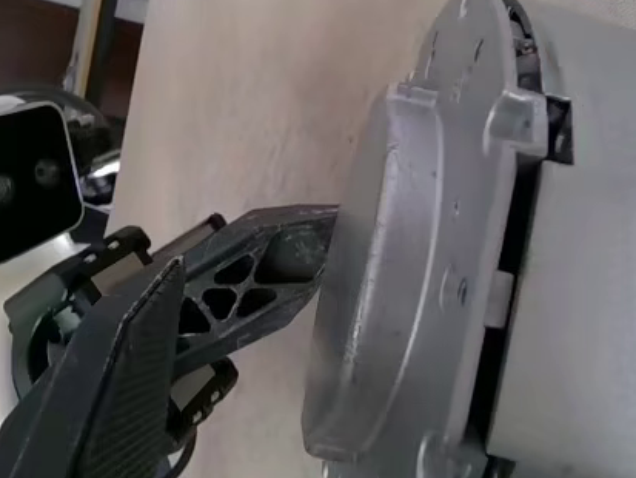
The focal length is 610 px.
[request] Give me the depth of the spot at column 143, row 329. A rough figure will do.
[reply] That's 3 in.
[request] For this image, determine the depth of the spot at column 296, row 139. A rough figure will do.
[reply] Somewhere near 9 in.
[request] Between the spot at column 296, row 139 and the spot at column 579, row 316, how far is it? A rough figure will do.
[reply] Approximately 7 in.
